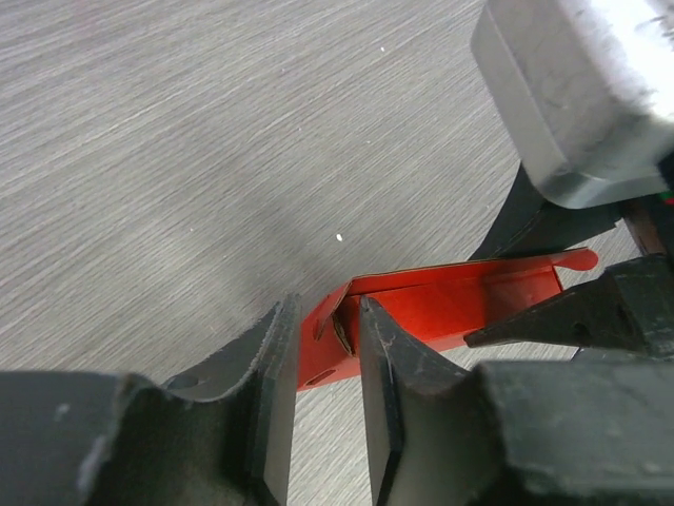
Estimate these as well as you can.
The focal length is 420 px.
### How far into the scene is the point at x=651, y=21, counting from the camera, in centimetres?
4.8 cm.

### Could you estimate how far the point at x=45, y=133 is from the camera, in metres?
Close to 0.239 m.

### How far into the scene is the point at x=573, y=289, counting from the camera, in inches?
The point at x=573, y=289 sits about 5.0 in away.

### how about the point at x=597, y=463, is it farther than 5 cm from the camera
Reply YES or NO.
NO

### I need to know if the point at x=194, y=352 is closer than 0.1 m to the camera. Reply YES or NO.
NO

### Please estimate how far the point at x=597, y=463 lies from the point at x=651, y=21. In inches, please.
Looks like 2.0 in.

